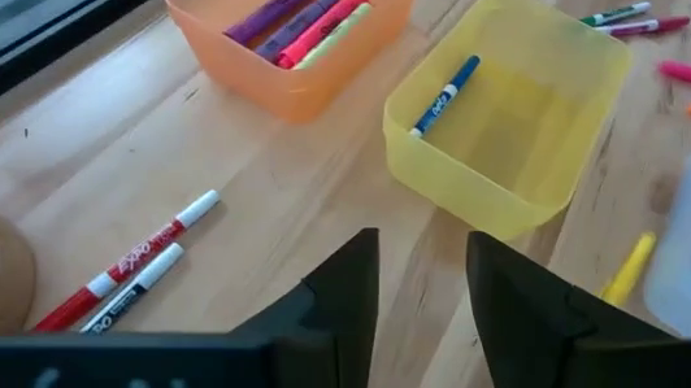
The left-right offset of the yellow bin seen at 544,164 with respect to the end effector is 111 mm to the right.
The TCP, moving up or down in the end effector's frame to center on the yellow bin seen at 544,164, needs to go 48 mm down.
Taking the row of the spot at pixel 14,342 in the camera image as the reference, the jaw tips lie above it.
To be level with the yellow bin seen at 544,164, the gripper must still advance 226 mm.
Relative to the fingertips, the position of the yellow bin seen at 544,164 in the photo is higher.
